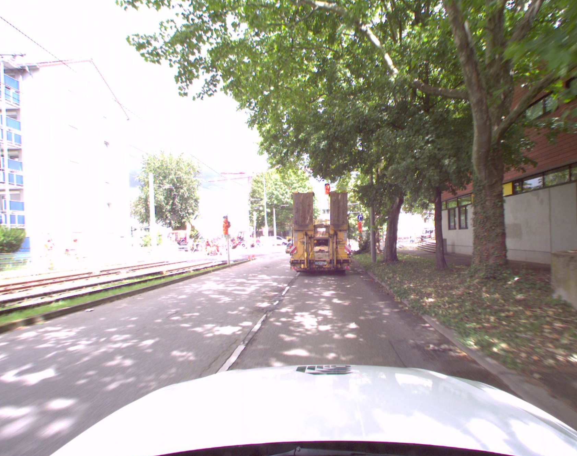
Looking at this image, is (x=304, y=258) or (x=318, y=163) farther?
(x=304, y=258)

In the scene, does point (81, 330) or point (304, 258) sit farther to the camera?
point (304, 258)

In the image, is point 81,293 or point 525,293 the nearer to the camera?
point 525,293

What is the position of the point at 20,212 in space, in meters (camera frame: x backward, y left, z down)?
(-25.52, 18.78, -1.05)

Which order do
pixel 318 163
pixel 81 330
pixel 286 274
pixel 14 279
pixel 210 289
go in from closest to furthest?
1. pixel 81 330
2. pixel 210 289
3. pixel 318 163
4. pixel 286 274
5. pixel 14 279

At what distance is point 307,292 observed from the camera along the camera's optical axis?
377 inches

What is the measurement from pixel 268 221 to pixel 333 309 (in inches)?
2176

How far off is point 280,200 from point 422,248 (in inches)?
1225

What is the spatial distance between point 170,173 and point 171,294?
183ft

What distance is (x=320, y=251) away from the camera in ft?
55.9

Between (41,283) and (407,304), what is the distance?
13.5 meters

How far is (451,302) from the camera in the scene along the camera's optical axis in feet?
20.3

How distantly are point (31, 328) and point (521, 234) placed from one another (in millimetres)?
17938

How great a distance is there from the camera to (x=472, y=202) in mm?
7248

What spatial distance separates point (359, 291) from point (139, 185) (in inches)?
2438

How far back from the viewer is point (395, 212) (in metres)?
15.3

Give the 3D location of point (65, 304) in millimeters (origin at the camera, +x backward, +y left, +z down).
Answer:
(-8607, 5364, 1838)

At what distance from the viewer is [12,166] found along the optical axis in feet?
80.4

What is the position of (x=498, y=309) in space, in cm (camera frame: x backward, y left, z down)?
(-559, -378, 144)

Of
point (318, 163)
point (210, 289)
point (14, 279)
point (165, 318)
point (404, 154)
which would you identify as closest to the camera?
point (165, 318)

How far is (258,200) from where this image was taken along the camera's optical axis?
68575 millimetres

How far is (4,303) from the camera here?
9846mm

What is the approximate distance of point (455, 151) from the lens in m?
8.28
